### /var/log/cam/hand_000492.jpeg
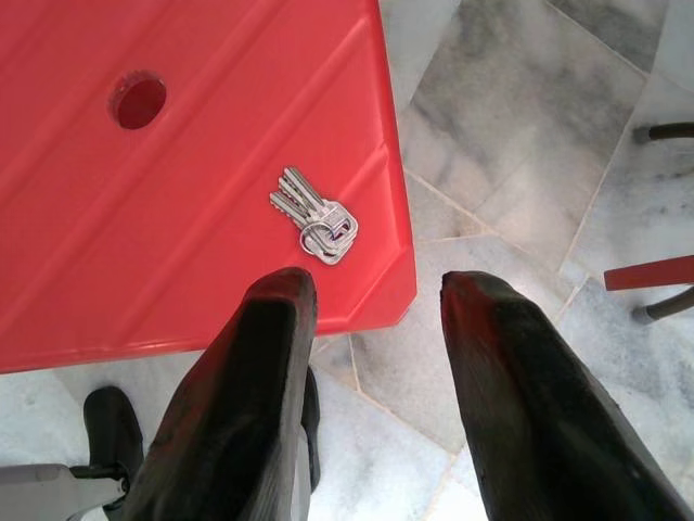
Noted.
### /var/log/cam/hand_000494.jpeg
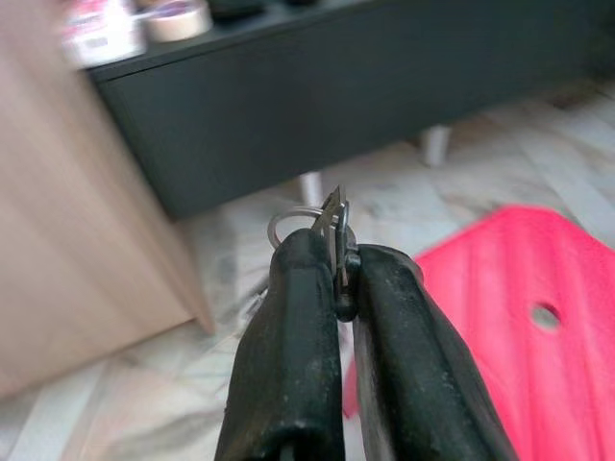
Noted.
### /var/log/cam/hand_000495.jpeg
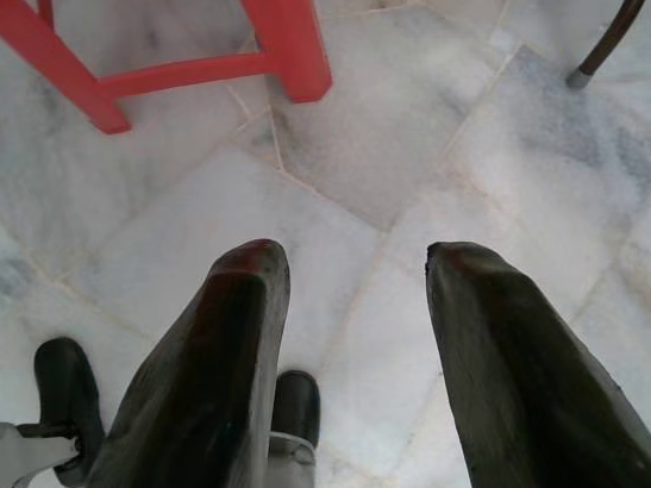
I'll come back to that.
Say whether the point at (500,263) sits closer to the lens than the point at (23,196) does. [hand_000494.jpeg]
yes
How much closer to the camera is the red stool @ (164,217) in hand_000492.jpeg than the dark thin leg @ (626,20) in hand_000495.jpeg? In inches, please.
13.5 inches
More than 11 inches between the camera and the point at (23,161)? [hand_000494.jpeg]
yes
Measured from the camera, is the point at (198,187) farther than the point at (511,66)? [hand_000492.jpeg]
no
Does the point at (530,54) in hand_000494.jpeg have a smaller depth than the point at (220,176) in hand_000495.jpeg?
no
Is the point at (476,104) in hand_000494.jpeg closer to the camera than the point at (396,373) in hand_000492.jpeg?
no
